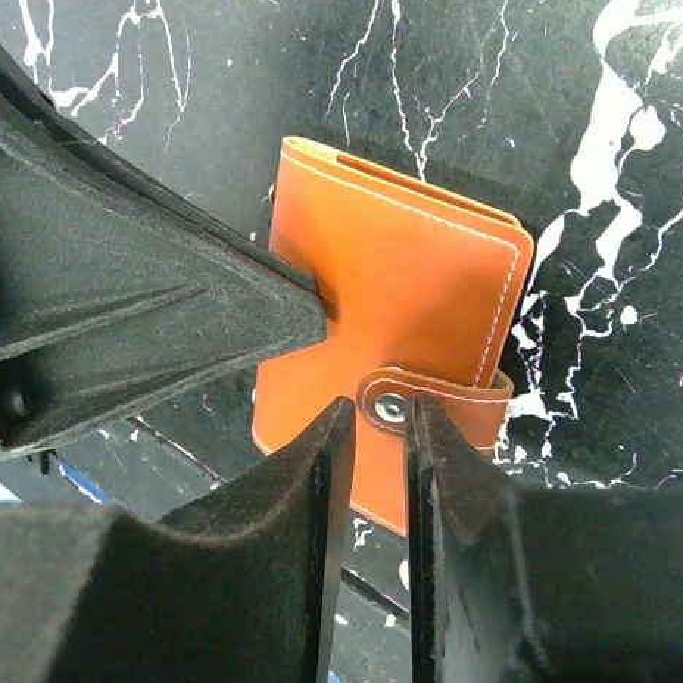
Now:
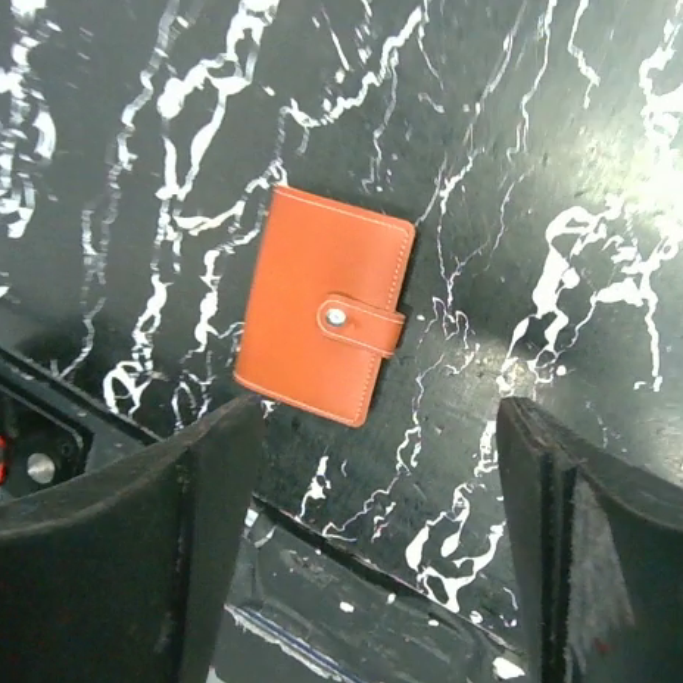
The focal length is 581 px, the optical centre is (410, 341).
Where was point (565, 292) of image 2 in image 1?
[637, 158]
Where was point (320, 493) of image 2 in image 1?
hidden
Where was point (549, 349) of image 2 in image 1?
[606, 275]
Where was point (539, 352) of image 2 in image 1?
[586, 281]
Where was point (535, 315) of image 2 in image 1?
[576, 210]
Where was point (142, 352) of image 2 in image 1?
hidden
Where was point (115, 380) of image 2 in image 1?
hidden
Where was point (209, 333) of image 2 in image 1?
hidden
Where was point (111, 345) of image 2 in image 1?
hidden
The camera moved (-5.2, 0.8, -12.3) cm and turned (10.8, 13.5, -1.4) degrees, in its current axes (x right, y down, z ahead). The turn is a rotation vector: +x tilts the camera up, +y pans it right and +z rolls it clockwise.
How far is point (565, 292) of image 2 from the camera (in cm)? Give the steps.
In image 1: (637, 158)
Lens distortion: small
Corrected for the turn = (637, 158) rotated by (-10.8, -13.5, 1.4) degrees = (487, 284)
Parallax in x = 487 - 565 = -78 px
Pixels from centre = 487 - 410 = 77 px
Depth = (focal length × move right - pixels from centre × move ahead) / parallax = (581 × (-5.2) - 77 × (-12.3)) / (-78) = (-3021.2 - (-947.1)) / (-78) = -2074.1 / (-78) = 26.6 cm
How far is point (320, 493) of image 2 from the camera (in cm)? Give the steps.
In image 1: hidden, so can't triangulate
Depth by eye ≈ 32.0 cm
